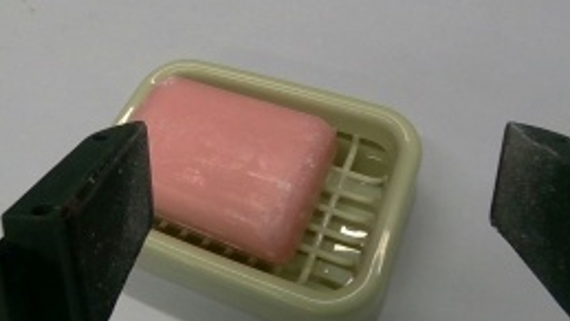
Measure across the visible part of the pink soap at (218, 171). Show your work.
Physical size ≈ 5.2 cm
Edge pixels: (196, 231), (247, 98)
Size in the image = √((247 - 196)² + (231 - 98)²) = 142 px
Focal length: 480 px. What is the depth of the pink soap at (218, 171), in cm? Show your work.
Depth = focal length · physical size / size in the image = 480 · 5.2 / 142 = 17.6 cm
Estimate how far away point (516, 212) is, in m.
0.094
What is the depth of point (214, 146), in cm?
16.9
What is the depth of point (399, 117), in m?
0.183
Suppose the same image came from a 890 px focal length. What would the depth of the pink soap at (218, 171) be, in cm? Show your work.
Depth = focal length · physical size / size in the image = 890 · 5.2 / 142 = 32.6 cm
